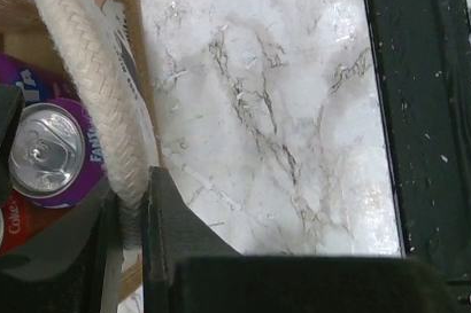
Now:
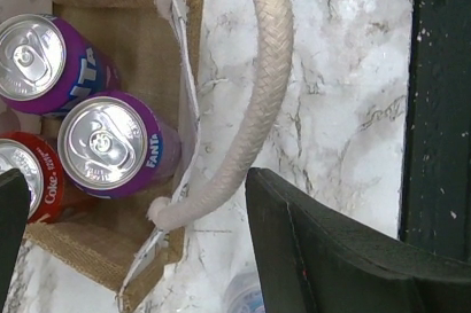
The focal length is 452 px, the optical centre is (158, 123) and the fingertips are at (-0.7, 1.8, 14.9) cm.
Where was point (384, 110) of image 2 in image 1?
[351, 67]
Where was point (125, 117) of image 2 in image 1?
[59, 119]
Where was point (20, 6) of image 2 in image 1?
out of view
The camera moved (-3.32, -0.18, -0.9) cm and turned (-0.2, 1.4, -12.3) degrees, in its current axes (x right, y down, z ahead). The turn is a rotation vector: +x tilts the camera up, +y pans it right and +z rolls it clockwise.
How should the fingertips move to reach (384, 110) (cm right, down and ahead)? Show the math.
In image 1: (351, 67)
Lens distortion: small
With the camera's turn undone = (351, 67) rotated by (0.2, -1.4, 12.3) degrees = (346, 107)
Disparity in x = 346 - 384 = -38 px
Pixels from centre = 346 - 158 = 188 px
Depth = (focal length * move right - pixels from centre * move ahead) / disparity = (452 * (-3.32) - 188 * (-0.9)) / (-38) = (-1500.64 - (-169.2)) / (-38) = -1331.44 / (-38) = 35.0 cm
Right of the camera: about 17.7 cm
Down from the camera: about -1.0 cm
Offset = (right, down, depth) - fingertips = (17.7, -1.0, 35.0) - (-0.7, 1.8, 14.9) = (18.4, -2.8, 20.1) cm
Between the fingers? no
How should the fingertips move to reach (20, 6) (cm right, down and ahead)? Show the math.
In image 1: out of view, so can't triangulate
Estimated depth: about 33.1 cm
Right of the camera = (x - centre x) * depth / focal length = (20 - 158) * 33.1 / 452 = -10.1 cm
Down from the camera = (y - centre y) * depth / focal length = (6 - 123) * 33.1 / 452 = -8.6 cm
Offset = (right, down, depth) - fingertips = (-10.1, -8.6, 33.1) - (-0.7, 1.8, 14.9) = (-9.4, -10.4, 18.2) cm
Between the fingers? no
